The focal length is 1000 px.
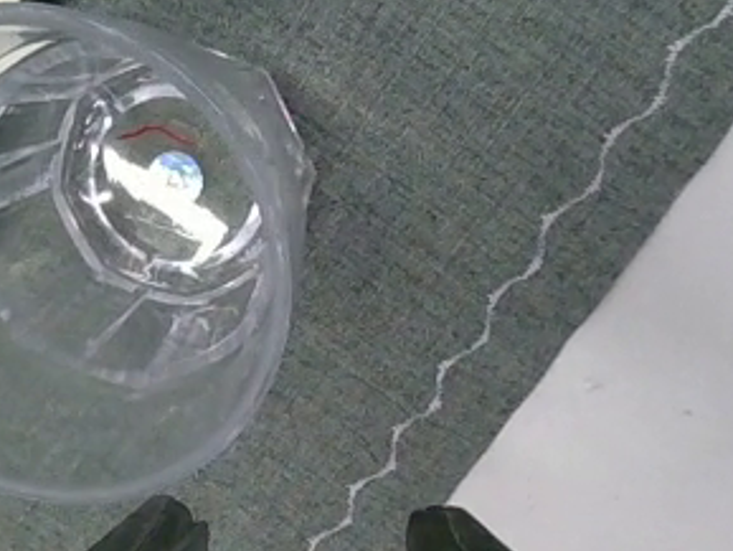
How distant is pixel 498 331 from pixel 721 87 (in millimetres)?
74

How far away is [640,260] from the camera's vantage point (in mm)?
241

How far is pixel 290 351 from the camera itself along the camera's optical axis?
0.255m

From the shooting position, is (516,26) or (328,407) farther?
(328,407)

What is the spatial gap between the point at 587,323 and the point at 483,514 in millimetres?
59

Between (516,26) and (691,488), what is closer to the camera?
(516,26)

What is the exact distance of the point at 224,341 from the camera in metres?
0.243

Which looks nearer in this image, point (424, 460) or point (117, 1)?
point (117, 1)

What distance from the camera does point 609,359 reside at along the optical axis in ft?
0.816

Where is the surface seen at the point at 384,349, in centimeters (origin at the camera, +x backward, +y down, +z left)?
(-25.1, 1.9, -0.4)

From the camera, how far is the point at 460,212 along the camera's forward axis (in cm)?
24.1

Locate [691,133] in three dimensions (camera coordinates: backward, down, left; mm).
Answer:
(-230, -31, -72)

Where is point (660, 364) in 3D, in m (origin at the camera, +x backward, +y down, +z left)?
(-0.247, 0.022, -0.072)

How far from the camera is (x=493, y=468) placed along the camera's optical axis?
0.259 metres

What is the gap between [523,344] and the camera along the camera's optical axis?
0.247m

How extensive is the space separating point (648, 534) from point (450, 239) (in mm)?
95

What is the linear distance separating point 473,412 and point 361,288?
43 mm

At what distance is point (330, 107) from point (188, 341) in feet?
0.216

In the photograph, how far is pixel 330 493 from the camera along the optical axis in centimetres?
26.4

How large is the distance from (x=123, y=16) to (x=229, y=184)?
45mm

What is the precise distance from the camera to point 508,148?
0.769 ft
